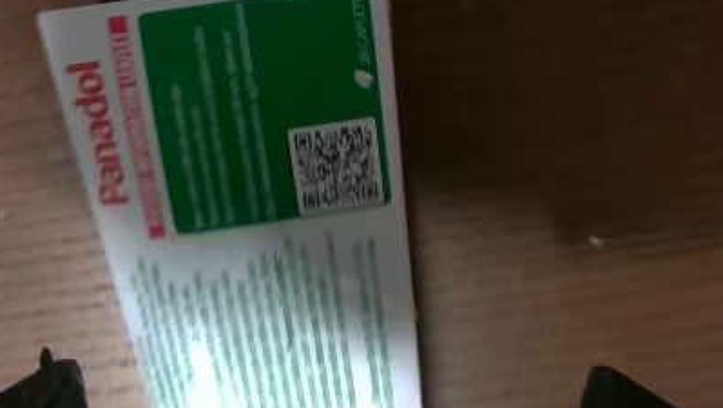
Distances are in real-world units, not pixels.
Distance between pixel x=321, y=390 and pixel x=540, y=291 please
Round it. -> 2 inches
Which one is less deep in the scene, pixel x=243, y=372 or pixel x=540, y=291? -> pixel x=243, y=372
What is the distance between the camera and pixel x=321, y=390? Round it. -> 4 inches
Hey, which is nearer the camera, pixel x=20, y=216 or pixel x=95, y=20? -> pixel x=95, y=20
